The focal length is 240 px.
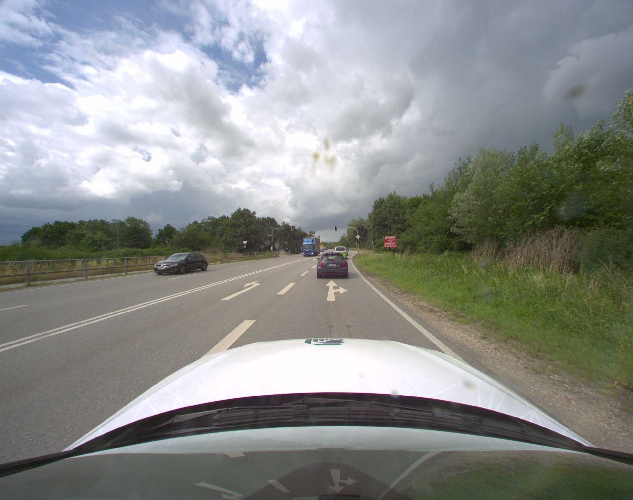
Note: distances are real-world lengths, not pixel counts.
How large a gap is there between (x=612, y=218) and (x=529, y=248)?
2316 mm

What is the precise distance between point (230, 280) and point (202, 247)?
1270 inches

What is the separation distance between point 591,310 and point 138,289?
13664mm

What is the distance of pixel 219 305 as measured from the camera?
6.68 meters

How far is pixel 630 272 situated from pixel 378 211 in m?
35.7

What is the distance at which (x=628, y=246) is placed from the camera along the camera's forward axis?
23.1 feet

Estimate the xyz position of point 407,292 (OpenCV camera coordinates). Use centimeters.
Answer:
(306, 152, 833)

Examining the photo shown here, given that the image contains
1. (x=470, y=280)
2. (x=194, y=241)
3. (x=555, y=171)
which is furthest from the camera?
(x=194, y=241)

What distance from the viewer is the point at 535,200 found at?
10.8 m

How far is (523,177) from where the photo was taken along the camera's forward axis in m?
9.78

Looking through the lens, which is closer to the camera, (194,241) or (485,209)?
(485,209)

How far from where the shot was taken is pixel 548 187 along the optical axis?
9335mm

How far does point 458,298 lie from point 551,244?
475 cm

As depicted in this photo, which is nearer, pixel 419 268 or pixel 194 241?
pixel 419 268

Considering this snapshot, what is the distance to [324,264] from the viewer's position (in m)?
12.3

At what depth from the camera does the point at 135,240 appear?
3042 inches

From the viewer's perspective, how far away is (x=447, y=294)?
7.17 meters

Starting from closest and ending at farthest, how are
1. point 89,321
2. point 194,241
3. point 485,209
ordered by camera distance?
point 89,321, point 485,209, point 194,241

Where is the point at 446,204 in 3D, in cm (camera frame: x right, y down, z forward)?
(952, -329, 1801)

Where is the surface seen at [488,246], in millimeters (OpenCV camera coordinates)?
(8717, -110, 12314)

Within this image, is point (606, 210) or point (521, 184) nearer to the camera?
point (606, 210)

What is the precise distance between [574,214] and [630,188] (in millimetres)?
1507

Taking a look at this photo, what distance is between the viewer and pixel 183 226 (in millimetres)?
41176
